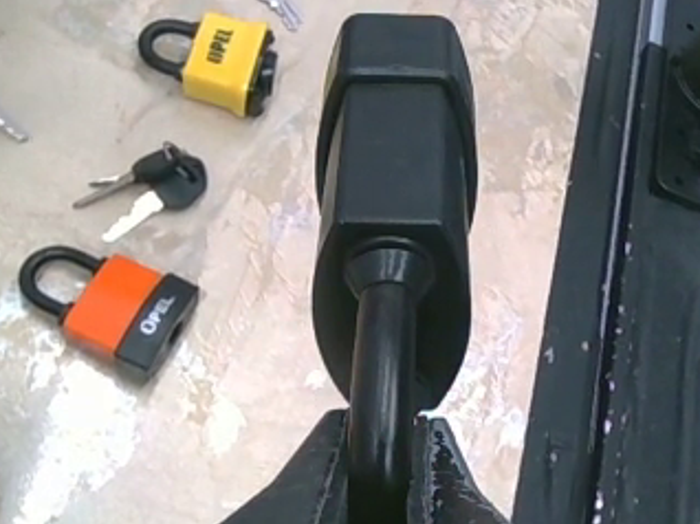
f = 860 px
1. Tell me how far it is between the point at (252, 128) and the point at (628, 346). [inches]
approx. 9.2 in
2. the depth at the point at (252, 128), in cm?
approx. 46.0 cm
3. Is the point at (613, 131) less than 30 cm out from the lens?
no
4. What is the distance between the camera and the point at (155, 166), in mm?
approx. 417 mm
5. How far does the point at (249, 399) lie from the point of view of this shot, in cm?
approx. 39.0 cm
